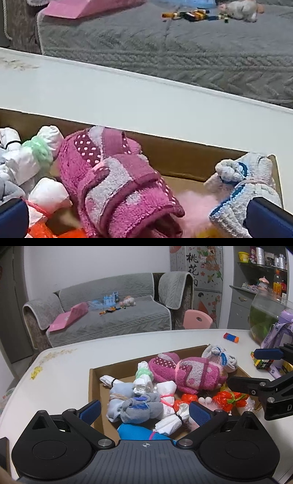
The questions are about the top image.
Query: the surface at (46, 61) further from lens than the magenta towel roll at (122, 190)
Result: yes
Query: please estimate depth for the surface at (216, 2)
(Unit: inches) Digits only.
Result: 58.5
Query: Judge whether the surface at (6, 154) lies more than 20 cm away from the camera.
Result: yes
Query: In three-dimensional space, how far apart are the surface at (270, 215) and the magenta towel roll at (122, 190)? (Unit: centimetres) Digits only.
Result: 12.9
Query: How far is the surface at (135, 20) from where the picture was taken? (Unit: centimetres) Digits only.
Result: 129.4
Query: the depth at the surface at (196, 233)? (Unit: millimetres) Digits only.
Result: 224
